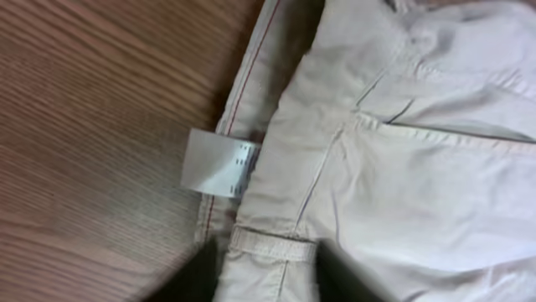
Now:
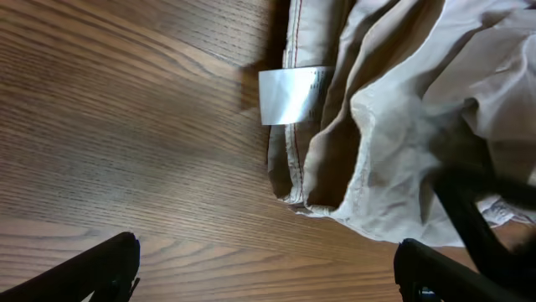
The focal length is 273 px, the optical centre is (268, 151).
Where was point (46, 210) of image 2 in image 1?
[127, 246]
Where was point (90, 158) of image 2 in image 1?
[175, 208]
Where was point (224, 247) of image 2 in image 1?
out of view
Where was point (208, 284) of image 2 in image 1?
out of view
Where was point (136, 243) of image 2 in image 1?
on the gripper
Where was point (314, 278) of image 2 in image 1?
out of view
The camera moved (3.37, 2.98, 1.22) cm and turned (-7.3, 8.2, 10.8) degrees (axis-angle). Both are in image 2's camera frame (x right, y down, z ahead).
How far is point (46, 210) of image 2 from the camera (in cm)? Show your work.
Match in image 1: (127, 246)
Lens distortion: small
Without the rotation = (127, 246) rotated by (7.3, -8.2, -10.8) degrees = (100, 244)
Shift in x = 100 − 46 = 54 px
Pixels from centre = 100 − 268 = -168 px
Depth = (focal length × move right − pixels from centre × move ahead) / shift = (273 × 3.37 − (-168) × 1.22) / 54 = (920.01 − (-204.96)) / 54 = 1124.97 / 54 = 20.8 cm
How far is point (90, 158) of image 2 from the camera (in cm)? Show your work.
Match in image 1: (175, 208)
Lens distortion: small
Without the rotation = (175, 208) rotated by (7.3, -8.2, -10.8) degrees = (142, 195)
Shift in x = 142 − 90 = 52 px
Pixels from centre = 142 − 268 = -126 px
Depth = (focal length × move right − pixels from centre × move ahead) / shift = (273 × 3.37 − (-126) × 1.22) / 52 = (920.01 − (-153.72)) / 52 = 1073.73 / 52 = 20.6 cm
